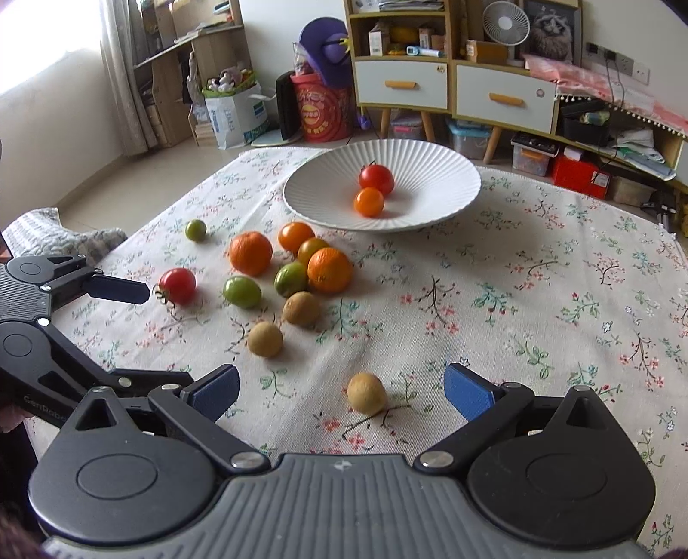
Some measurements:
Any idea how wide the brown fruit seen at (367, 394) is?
Just about 2.5 centimeters.
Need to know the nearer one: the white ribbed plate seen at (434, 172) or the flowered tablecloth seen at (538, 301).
Pretty sure it's the flowered tablecloth.
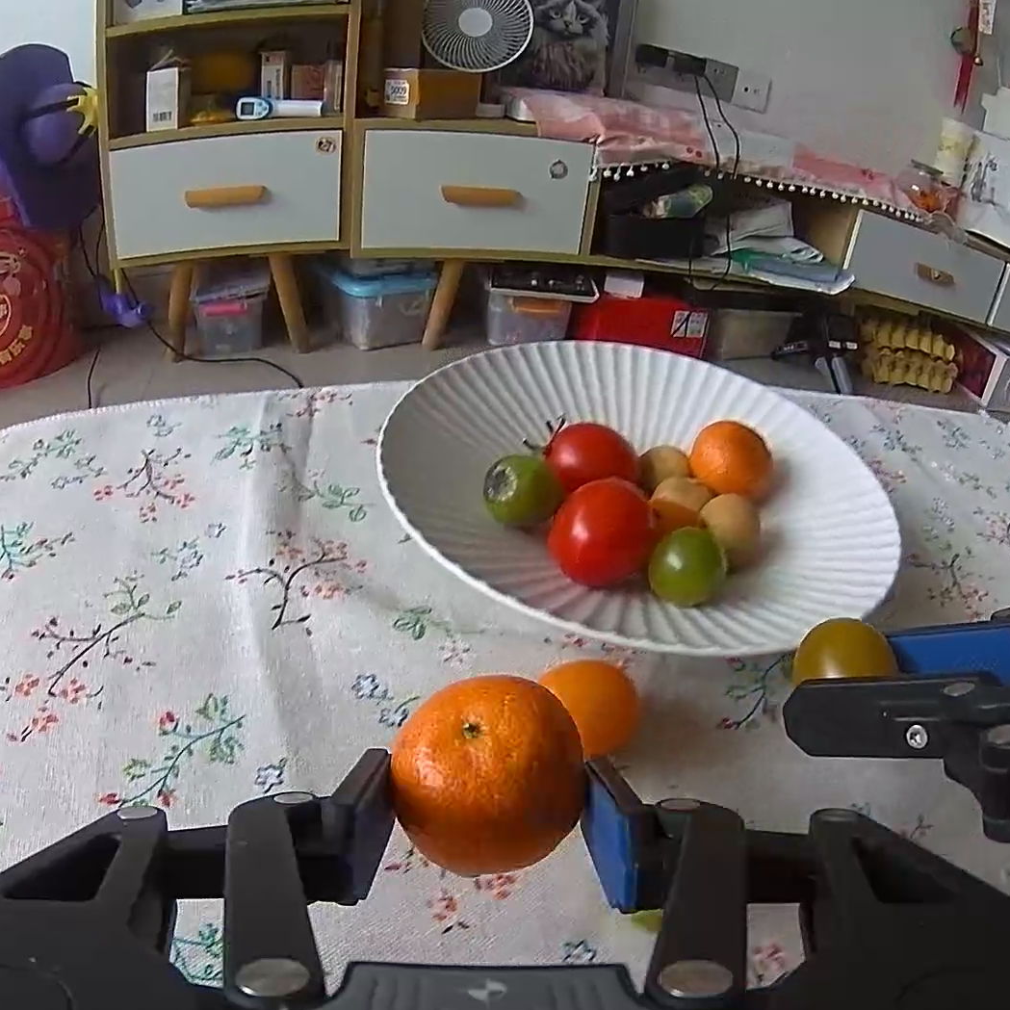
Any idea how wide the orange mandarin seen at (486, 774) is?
Just about 3.8 centimeters.
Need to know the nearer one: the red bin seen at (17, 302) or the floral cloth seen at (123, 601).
Pretty sure it's the floral cloth.
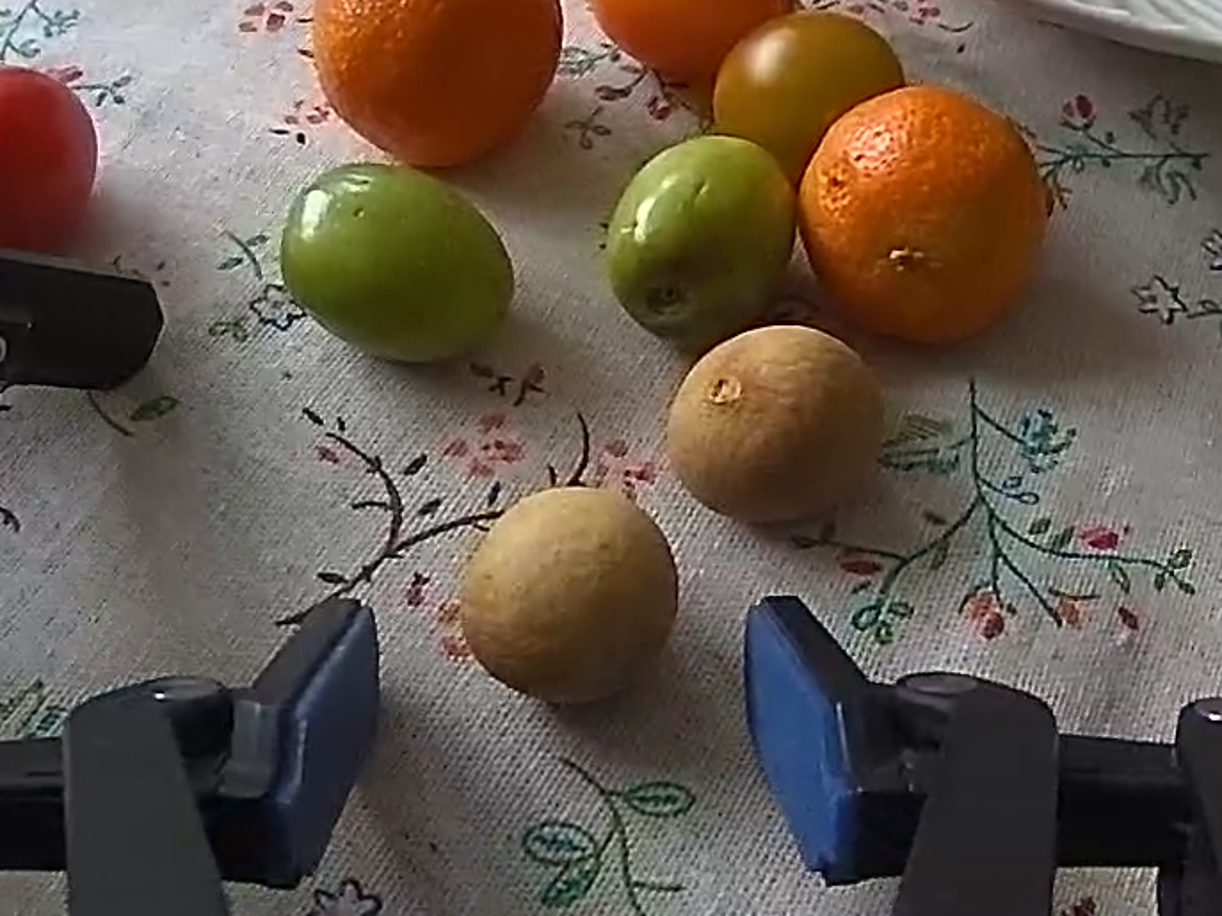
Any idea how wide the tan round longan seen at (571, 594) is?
Just about 2.7 centimeters.
